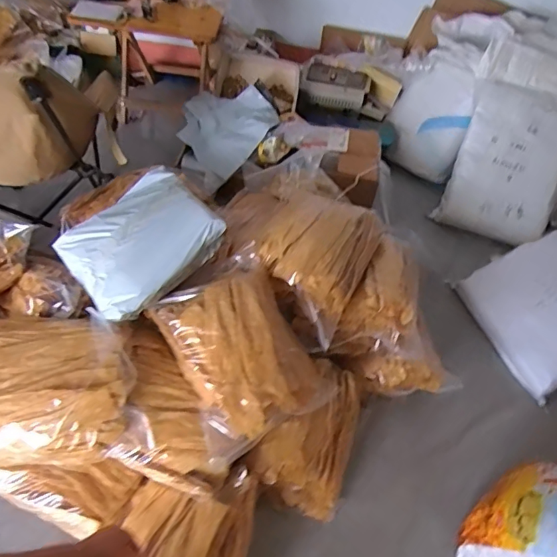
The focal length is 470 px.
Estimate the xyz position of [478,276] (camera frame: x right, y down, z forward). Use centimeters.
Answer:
(71.0, -0.8, 168.2)

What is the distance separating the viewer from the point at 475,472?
137.4 cm

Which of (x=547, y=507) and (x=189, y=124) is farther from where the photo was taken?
(x=189, y=124)

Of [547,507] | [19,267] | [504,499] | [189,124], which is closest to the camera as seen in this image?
[547,507]

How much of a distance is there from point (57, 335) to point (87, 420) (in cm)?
22.4

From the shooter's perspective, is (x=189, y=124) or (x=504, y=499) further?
(x=189, y=124)

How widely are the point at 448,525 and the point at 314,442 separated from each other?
0.436m

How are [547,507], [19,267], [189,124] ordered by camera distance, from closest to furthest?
1. [547,507]
2. [19,267]
3. [189,124]

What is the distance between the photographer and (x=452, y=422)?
146.9cm

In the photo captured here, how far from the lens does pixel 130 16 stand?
1.623 meters

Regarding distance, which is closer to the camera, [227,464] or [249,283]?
[227,464]

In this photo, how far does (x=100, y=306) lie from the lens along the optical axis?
1166 millimetres

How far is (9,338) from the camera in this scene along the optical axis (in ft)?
3.808

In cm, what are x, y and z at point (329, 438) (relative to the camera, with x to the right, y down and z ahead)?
(13.4, 42.4, 125.2)

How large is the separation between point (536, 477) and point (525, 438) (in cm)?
28.9

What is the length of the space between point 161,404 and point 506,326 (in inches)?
45.88

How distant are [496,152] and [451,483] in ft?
3.851

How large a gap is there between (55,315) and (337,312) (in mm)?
753

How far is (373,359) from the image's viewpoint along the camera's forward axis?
1361 millimetres

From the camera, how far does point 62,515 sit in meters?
1.138

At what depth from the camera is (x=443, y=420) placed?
1.476 m

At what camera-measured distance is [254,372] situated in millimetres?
1122

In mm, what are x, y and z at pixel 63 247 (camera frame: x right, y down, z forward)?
(-551, -80, 1217)
